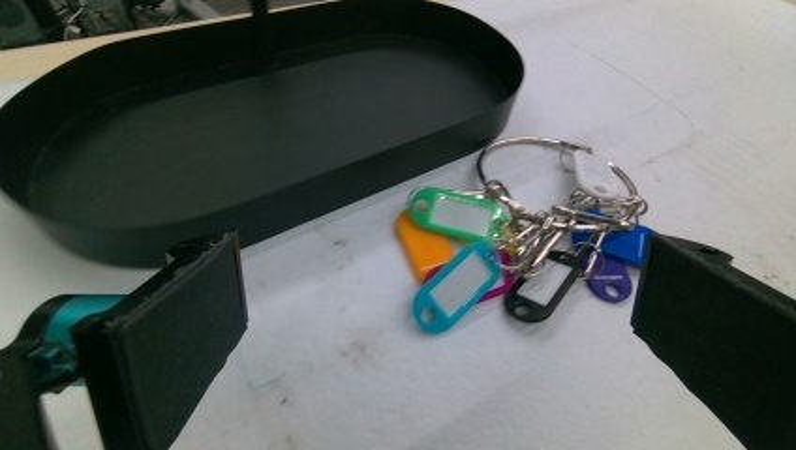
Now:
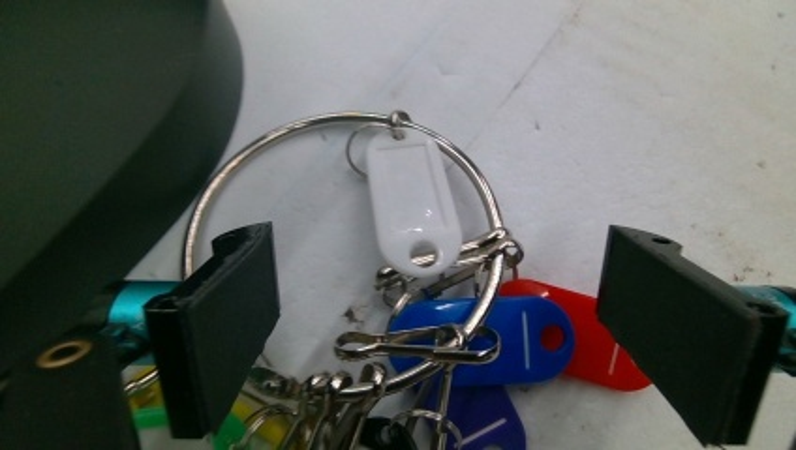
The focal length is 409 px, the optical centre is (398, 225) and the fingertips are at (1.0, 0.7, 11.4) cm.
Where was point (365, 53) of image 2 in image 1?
[571, 125]
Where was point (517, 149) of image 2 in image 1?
[646, 184]
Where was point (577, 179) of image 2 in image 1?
[677, 206]
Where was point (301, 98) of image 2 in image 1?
[536, 131]
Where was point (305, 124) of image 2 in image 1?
[538, 140]
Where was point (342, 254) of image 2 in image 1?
[548, 192]
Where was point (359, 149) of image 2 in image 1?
[565, 157]
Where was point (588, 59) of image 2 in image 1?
[692, 163]
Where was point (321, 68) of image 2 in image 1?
[548, 123]
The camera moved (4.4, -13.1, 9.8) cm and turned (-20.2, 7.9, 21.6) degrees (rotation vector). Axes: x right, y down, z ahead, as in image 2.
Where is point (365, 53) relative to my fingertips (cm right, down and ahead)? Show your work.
In image 1: (571, 125)
Lens distortion: small
Corrected for the turn = (571, 125) rotated by (20.2, -7.9, -21.6) degrees = (450, -97)
Parallax in y = -97 − 53 = -150 px
Pixels from centre = -97 − 225 = -322 px
Depth = (focal length × move down − pixels from centre × move ahead) / parallax = (409 × (-13.1) − (-322) × 9.8) / (-150) = (-5357.9 − (-3155.6)) / (-150) = -2202.3 / (-150) = 14.7 cm
Right of the camera = (x − centre x) × depth / focal length = (365 − 398) × 14.7 / 409 = -1.2 cm
Down from the camera = (y − centre y) × depth / focal length = (53 − 225) × 14.7 / 409 = -6.2 cm
Offset = (right, down, depth) − fingertips = (-1.2, -6.2, 14.7) − (1.0, 0.7, 11.4) = (-2.2, -6.9, 3.3) cm
Between the fingers? no
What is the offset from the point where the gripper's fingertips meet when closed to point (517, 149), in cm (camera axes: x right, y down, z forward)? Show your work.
In image 1: (646, 184)
Lens distortion: small
Corrected for the turn = (646, 184) rotated by (20.2, -7.9, -21.6) degrees = (542, -51)
Parallax in y = -51 − 149 = -200 px
Pixels from centre = -51 − 225 = -276 px
Depth = (focal length × move down − pixels from centre × move ahead) / parallax = (409 × (-13.1) − (-276) × 9.8) / (-200) = (-5357.9 − (-2704.8)) / (-200) = -2653.1 / (-200) = 13.3 cm
Right of the camera = (x − centre x) × depth / focal length = (517 − 398) × 13.3 / 409 = 3.9 cm
Down from the camera = (y − centre y) × depth / focal length = (149 − 225) × 13.3 / 409 = -2.5 cm
Offset = (right, down, depth) − fingertips = (3.9, -2.5, 13.3) − (1.0, 0.7, 11.4) = (2.9, -3.2, 1.9) cm
Between the fingers? no
